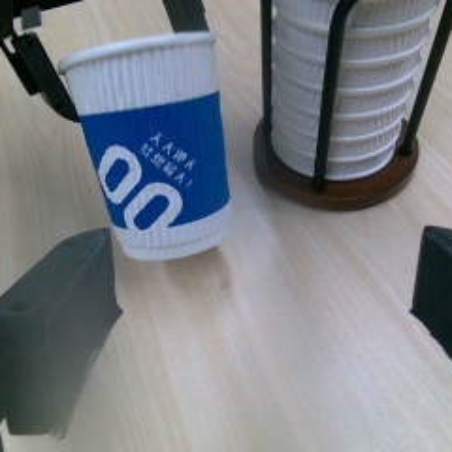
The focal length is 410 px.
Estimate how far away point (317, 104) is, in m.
0.21
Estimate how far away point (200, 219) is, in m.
0.18
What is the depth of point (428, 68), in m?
0.21
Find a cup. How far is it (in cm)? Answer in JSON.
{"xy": [142, 81], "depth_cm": 15.0}
